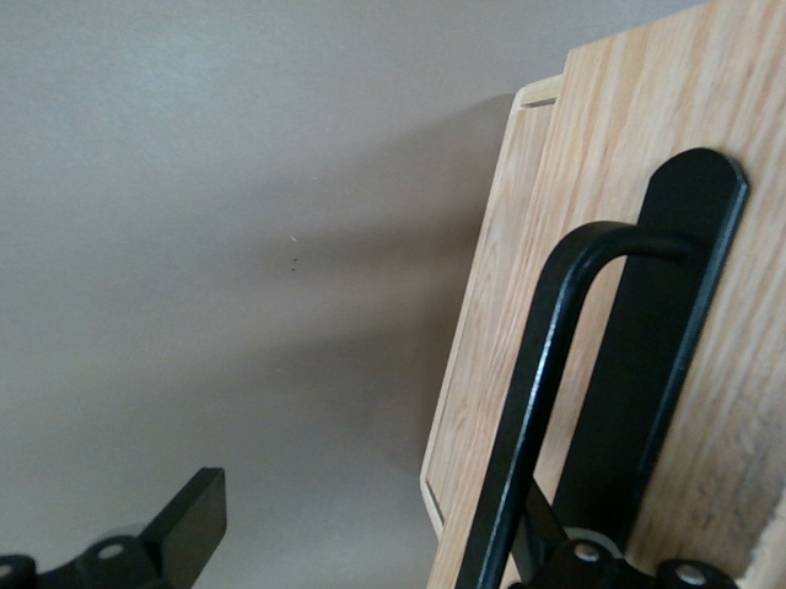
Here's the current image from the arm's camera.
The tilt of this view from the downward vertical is 20°.
